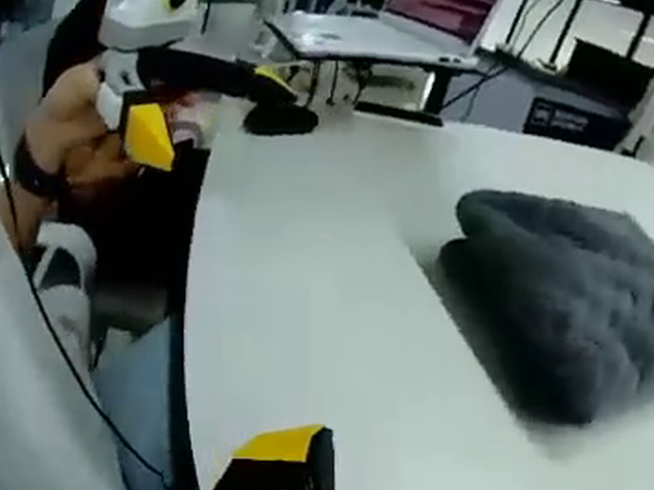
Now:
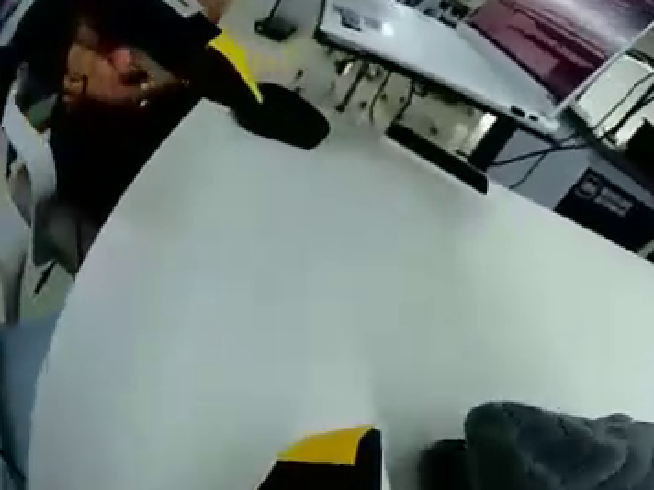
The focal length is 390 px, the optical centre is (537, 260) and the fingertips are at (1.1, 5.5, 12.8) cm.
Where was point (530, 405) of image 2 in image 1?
[492, 192]
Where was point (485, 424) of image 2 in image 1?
[464, 200]
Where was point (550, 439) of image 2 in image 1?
[513, 204]
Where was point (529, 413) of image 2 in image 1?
[494, 196]
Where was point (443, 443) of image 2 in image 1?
[451, 241]
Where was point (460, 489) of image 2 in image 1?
[468, 257]
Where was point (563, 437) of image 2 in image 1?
[522, 203]
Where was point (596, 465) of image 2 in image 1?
[555, 219]
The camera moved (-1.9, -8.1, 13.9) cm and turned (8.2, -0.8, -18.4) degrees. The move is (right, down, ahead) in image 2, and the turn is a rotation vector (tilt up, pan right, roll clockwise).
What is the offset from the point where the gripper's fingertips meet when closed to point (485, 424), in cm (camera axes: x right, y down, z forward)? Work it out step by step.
In image 1: (464, 200)
Lens distortion: too large to triangulate
Depth by eye ≈ 14.8 cm
Right of the camera ≈ -2.1 cm
Down from the camera ≈ 6.7 cm
From the fingertips = (right, down, depth) - fingertips = (-2.1, 6.7, 14.8) - (1.1, 5.5, 12.8) = (-3.2, 1.2, 2.0) cm
Would the fingertips close on that exact spot? no
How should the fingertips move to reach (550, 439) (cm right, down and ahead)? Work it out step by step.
In image 1: (513, 204)
Lens distortion: too large to triangulate
Depth by eye ≈ 15.1 cm
Right of the camera ≈ 0.5 cm
Down from the camera ≈ 7.5 cm
From the fingertips = (right, down, depth) - fingertips = (0.5, 7.5, 15.1) - (1.1, 5.5, 12.8) = (-0.6, 2.0, 2.3) cm
Would the fingertips close on that exact spot? no
